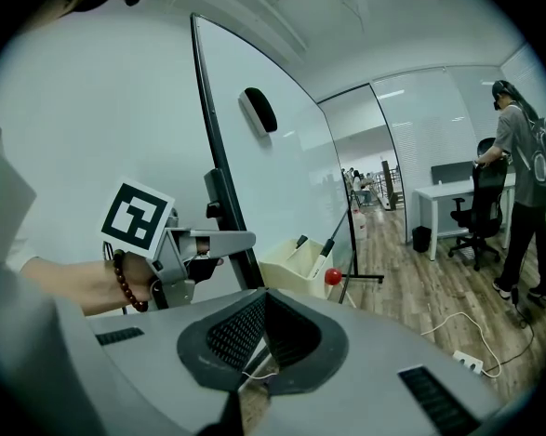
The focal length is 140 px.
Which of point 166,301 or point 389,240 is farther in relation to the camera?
point 389,240

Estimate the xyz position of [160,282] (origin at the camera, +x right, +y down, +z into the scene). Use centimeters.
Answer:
(-13.1, 7.6, 12.8)

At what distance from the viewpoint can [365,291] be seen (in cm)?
120.6

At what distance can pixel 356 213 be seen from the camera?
7.798 ft

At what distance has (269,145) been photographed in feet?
1.083

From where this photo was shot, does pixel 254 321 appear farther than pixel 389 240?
No

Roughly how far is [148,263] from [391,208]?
14.262ft

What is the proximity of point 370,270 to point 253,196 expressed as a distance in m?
1.858

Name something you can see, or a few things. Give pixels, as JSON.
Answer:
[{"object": "eraser", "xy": [259, 110]}]

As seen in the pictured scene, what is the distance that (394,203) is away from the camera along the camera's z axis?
2.994 metres

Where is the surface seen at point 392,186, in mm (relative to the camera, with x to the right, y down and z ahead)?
(2985, -782, 2908)

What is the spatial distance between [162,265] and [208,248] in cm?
5.6

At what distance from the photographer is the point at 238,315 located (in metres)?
0.073

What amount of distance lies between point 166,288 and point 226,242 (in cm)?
9.5

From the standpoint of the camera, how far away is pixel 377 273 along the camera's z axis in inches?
54.09

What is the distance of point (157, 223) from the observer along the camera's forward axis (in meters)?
0.120

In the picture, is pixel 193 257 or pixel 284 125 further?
pixel 284 125

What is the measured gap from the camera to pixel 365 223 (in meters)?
2.323
